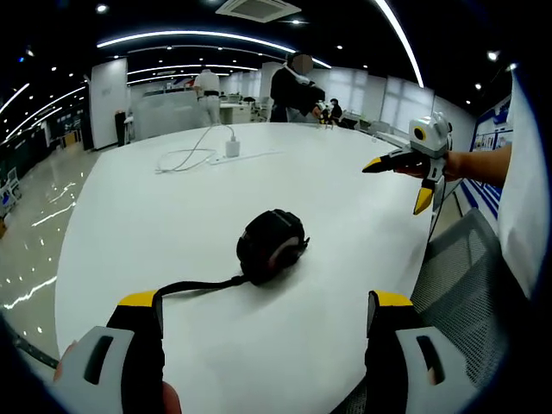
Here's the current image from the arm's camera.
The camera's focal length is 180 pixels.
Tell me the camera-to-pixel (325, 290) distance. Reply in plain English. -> I'd say 22.4 cm.
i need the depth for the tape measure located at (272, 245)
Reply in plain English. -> I'd say 18.9 cm.
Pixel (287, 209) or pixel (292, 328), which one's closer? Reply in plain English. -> Pixel (292, 328) is nearer.
